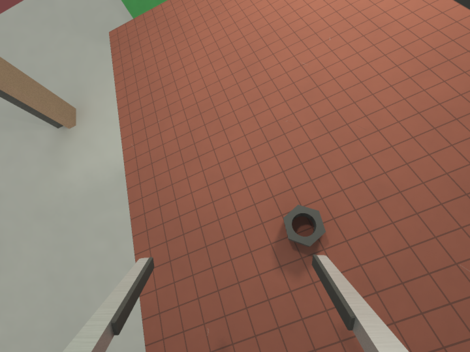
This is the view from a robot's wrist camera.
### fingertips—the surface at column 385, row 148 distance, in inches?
Approximately 9.1 in

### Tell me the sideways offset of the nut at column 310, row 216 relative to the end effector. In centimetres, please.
8.4 cm right

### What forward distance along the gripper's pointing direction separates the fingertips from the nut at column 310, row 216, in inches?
Approximately 3.4 in

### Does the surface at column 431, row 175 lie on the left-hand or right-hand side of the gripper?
Right

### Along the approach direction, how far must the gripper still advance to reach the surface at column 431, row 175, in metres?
Approximately 0.097 m

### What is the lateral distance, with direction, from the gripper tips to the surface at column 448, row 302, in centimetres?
19.3 cm right

